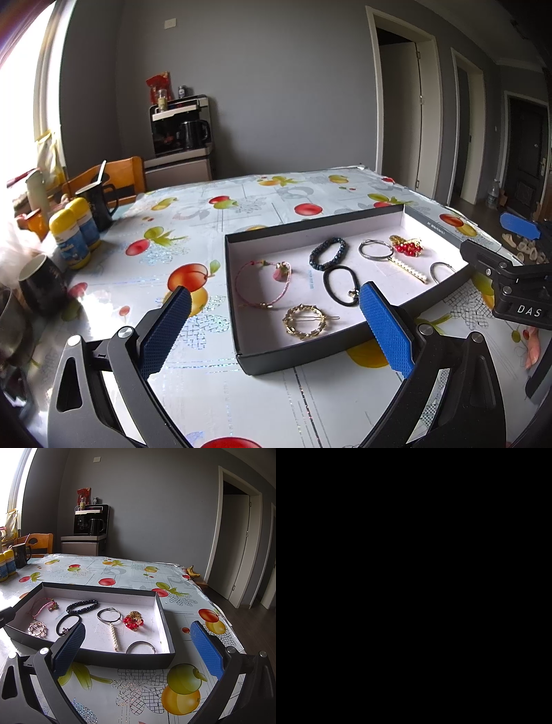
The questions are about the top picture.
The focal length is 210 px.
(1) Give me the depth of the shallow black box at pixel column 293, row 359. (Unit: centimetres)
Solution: The camera is 13 centimetres from the shallow black box at pixel column 293, row 359.
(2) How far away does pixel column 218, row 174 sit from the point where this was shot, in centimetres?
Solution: Pixel column 218, row 174 sits about 139 centimetres away.
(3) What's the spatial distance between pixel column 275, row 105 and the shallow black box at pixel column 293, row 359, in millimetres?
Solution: Best guess: 1441 millimetres.
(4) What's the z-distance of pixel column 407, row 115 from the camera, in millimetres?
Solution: 1767 millimetres from the camera.
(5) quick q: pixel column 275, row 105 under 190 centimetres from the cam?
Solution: Yes
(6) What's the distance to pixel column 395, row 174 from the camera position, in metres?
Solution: 2.09 metres from the camera.
